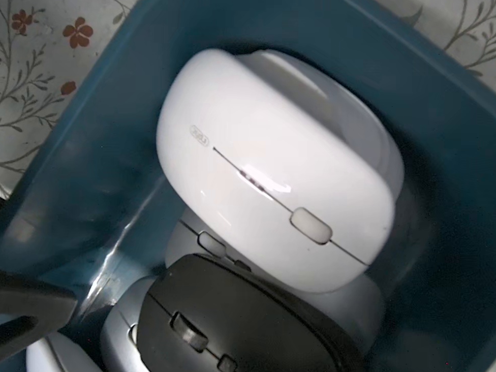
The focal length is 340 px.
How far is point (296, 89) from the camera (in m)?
0.138
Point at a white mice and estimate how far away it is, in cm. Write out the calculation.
Location: (263, 167)
Opposite edges: (173, 82), (385, 240)
Size in the image = √((385 - 173)² + (240 - 82)²) = 264 px
Real size ≈ 10.0 cm
Distance from the camera = focal length · real size / size in the image = 340 · 10.0 / 264 = 12.9 cm
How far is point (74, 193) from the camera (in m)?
0.146
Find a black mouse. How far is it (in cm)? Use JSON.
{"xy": [253, 360], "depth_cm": 13.3}
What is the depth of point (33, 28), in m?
0.195
